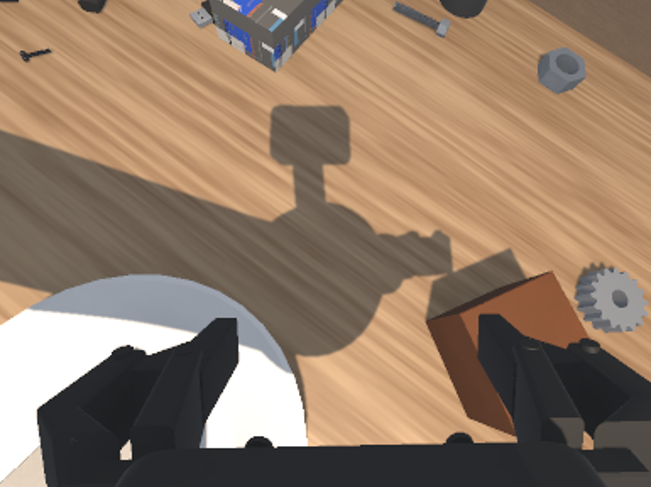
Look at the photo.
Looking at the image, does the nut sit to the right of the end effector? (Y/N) Y
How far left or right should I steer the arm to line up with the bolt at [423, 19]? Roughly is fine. Around 6 centimetres to the right.
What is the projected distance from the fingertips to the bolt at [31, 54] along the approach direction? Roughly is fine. The bolt at [31, 54] is 17 centimetres ahead.
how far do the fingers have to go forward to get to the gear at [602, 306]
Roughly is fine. 12 centimetres or so.
